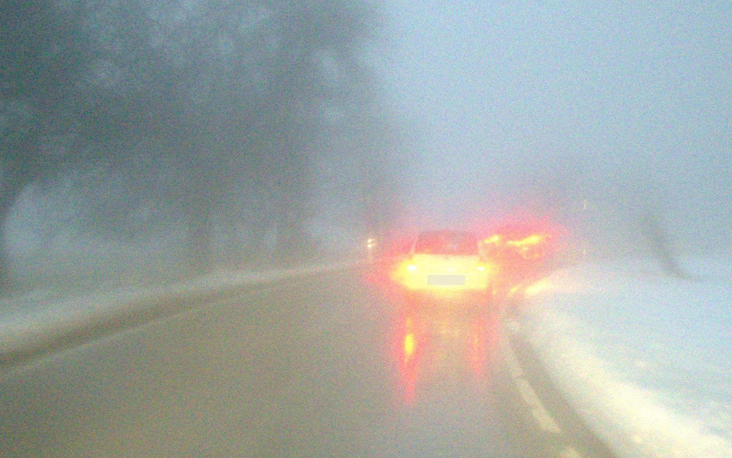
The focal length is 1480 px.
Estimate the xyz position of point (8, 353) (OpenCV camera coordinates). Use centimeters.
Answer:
(-396, 137, 1644)

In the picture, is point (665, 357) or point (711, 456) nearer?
point (711, 456)

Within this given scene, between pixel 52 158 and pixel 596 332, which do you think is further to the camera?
pixel 52 158

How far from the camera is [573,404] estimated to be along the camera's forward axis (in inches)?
500

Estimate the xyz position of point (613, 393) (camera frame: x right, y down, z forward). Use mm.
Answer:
(2215, 1465, 13318)

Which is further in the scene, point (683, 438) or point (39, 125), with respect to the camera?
point (39, 125)

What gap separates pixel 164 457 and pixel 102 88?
43.2 ft

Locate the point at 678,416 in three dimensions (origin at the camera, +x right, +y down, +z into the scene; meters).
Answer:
(2.29, 1.36, 10.85)

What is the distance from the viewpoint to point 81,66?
2194 cm

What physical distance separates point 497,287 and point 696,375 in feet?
38.8

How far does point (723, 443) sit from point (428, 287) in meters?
16.7

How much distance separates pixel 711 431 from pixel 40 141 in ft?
43.1

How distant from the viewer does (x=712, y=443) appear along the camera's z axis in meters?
9.63

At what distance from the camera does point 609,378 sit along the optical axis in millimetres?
14316

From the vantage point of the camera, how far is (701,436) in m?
10.1

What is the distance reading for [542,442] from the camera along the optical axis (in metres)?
10.3

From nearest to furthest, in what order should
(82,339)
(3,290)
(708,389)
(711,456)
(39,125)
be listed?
(711,456), (708,389), (82,339), (39,125), (3,290)

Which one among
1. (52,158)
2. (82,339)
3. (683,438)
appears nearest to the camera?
(683,438)

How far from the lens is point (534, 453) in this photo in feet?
31.8

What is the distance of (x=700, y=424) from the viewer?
34.5 ft

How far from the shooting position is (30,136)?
20.8 meters

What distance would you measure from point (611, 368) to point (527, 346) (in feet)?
10.7

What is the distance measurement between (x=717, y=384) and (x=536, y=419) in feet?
9.15
